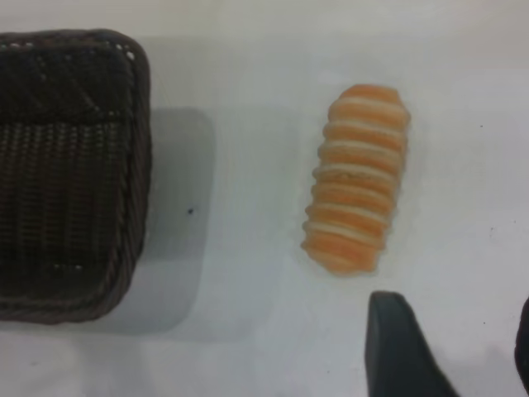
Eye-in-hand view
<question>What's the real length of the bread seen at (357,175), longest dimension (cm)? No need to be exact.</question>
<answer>15 centimetres</answer>
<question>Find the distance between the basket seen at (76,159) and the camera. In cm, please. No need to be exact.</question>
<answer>45 centimetres</answer>
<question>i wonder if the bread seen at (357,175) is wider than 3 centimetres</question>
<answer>yes</answer>
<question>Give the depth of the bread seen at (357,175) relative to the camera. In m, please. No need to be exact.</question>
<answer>0.36 metres</answer>
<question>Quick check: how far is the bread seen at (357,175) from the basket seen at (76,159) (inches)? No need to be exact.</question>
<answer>10 inches</answer>
